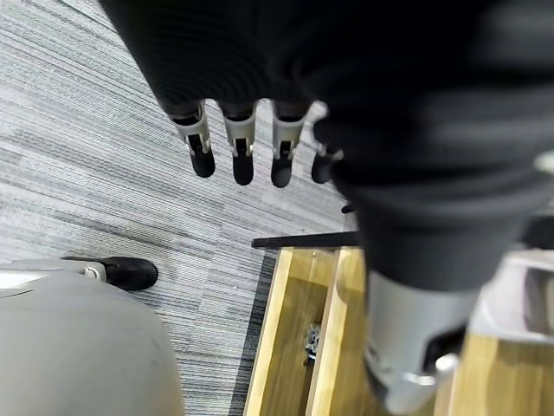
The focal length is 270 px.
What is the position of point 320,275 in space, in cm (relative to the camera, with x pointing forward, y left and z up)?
(65.2, -8.8, -12.1)

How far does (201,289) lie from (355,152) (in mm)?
630

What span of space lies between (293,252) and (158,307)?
1.033ft

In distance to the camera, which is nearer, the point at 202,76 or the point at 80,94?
the point at 202,76

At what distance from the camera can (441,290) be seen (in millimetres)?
54

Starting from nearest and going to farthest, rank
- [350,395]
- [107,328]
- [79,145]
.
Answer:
[107,328] < [350,395] < [79,145]

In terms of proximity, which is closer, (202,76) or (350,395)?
(202,76)

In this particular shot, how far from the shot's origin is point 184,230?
24.29 inches

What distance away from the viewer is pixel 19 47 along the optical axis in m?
0.49

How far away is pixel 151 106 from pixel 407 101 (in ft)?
2.22

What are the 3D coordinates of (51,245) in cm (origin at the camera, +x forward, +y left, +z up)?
(49.8, 42.8, -3.8)

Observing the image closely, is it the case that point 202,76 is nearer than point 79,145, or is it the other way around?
point 202,76

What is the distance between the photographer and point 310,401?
42.8 cm

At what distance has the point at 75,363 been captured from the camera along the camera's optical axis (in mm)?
119

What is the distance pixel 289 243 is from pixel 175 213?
0.27m

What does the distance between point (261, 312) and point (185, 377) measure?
21.8 centimetres

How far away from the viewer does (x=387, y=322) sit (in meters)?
0.07

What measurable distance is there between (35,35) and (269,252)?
65.0 centimetres

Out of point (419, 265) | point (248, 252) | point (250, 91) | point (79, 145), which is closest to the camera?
point (419, 265)

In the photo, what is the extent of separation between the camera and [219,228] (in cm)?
65.8

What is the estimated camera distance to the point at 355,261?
18.71 inches

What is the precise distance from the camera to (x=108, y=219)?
1.788 feet

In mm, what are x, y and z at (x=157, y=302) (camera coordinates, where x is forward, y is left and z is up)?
(580, 271, -166)
